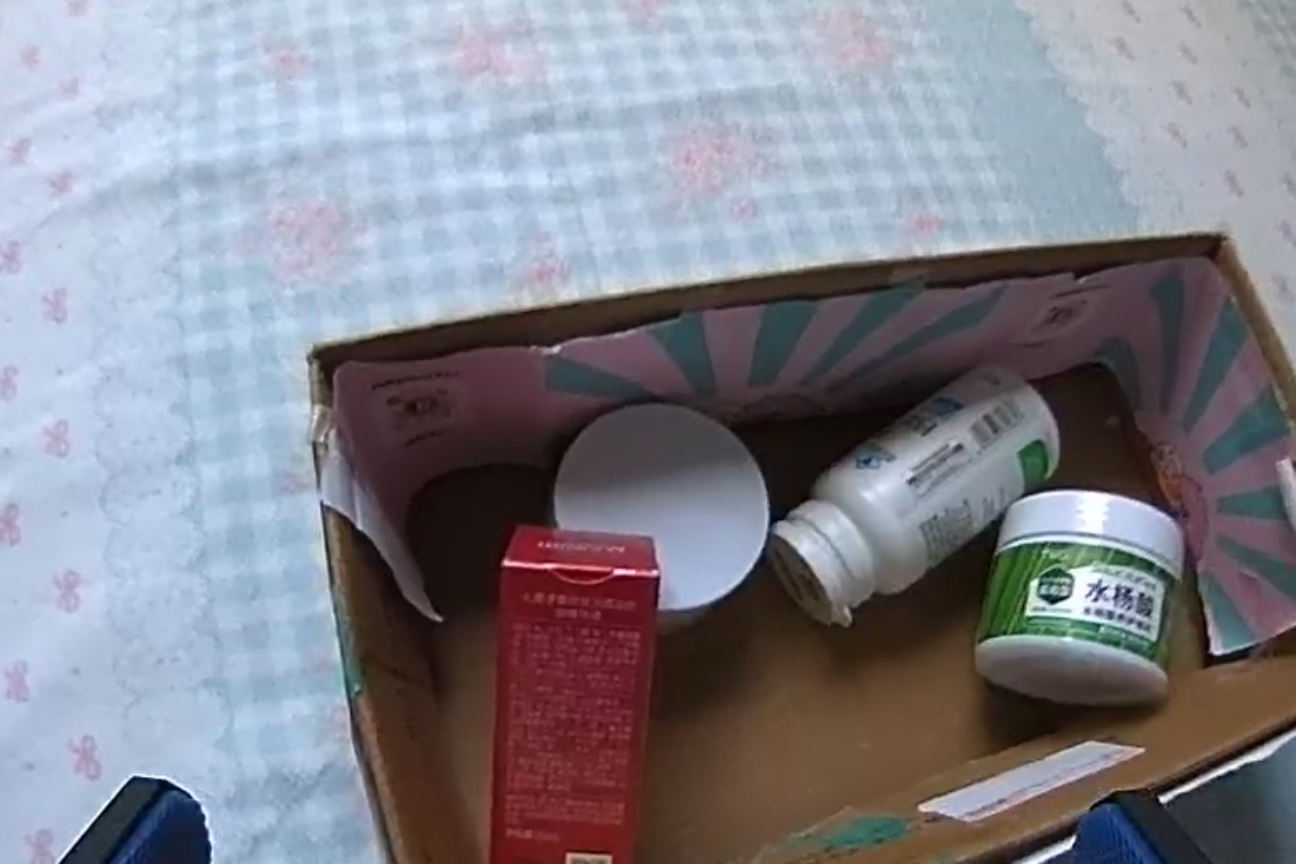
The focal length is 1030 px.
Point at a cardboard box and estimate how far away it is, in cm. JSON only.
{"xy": [824, 778], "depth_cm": 33.4}
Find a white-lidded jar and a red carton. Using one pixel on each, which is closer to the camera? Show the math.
White-lidded jar: at (1083, 574), depth ≈ 30.2 cm
Red carton: at (574, 597), depth ≈ 26.0 cm
Compare the depths: 26.0 < 30.2
Closer to the camera: red carton
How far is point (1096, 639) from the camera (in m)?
0.292
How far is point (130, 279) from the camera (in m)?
0.363
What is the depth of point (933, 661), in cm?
35.2
